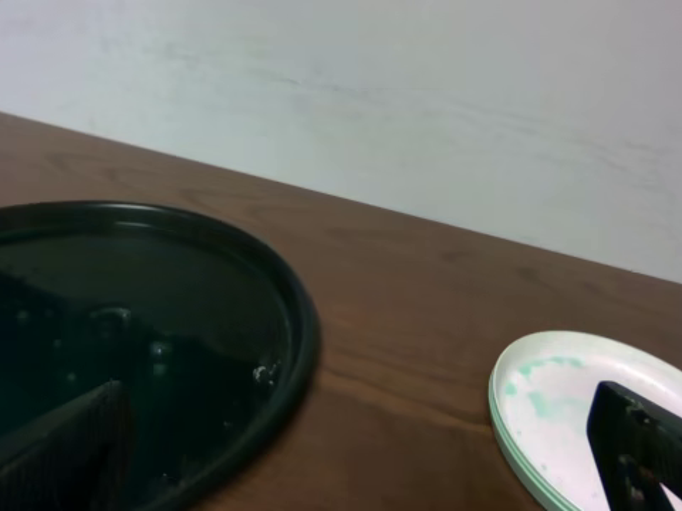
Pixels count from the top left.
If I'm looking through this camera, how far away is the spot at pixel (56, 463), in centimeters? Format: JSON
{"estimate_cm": 7.5}

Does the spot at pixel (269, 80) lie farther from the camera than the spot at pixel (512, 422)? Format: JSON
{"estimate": true}

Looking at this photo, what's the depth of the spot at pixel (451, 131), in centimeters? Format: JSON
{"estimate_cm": 55.6}

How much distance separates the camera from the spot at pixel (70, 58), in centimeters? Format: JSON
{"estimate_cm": 65.4}

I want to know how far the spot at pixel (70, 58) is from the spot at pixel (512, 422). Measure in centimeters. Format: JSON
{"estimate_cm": 72.1}

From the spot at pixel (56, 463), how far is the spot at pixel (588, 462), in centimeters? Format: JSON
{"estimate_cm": 32.5}

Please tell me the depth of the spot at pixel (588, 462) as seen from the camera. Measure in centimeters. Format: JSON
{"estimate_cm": 30.0}

